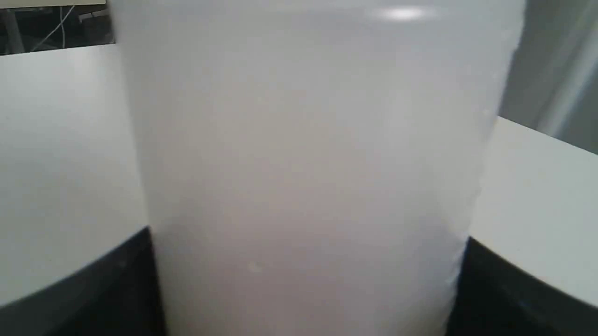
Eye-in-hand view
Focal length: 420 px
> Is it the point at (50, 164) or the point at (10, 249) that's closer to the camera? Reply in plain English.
The point at (10, 249), it seems.
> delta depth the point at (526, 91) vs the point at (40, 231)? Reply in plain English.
Around 71.8 centimeters, I think.
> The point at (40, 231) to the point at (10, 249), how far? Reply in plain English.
approx 1.7 centimeters
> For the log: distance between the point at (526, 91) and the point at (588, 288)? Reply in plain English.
I'd say 83.3 centimeters.
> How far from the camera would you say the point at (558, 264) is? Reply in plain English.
Close to 23.1 centimeters.
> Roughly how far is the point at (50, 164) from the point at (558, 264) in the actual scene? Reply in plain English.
Approximately 31.6 centimeters.
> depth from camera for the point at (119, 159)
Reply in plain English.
Somewhere near 29.3 centimeters.
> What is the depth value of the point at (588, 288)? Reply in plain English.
That's 21.5 centimeters.
